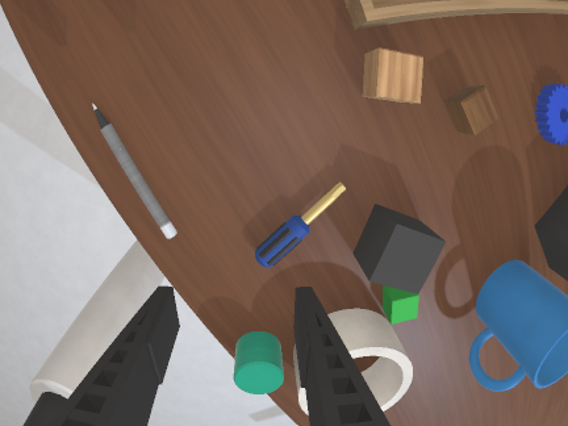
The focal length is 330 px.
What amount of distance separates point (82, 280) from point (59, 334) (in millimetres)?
313

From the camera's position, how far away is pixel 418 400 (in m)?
0.308

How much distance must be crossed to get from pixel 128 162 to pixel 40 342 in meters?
1.294

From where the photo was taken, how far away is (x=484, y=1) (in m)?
0.159

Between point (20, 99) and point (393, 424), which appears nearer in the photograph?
point (393, 424)

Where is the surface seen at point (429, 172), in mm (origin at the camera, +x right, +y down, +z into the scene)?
(106, -30, 223)

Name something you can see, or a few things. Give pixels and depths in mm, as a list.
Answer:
- cube (392,75): 171 mm
- screwdriver (293,230): 212 mm
- pen (134,175): 199 mm
- block (397,250): 194 mm
- cylinder (258,363): 219 mm

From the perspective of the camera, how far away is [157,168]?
0.207m

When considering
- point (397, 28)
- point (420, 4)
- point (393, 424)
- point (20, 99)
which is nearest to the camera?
point (420, 4)

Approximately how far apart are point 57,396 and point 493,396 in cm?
53.0

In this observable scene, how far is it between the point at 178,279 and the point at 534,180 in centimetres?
31.3

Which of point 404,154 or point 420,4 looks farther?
point 404,154

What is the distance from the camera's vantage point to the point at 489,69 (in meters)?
0.199

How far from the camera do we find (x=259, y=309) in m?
0.249

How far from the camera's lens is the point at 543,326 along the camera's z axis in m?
0.182

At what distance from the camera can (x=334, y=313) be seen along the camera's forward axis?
25.3 cm

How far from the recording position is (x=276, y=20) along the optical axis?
183mm

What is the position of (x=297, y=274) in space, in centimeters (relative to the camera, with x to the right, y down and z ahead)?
(1.0, 4.5, 24.1)
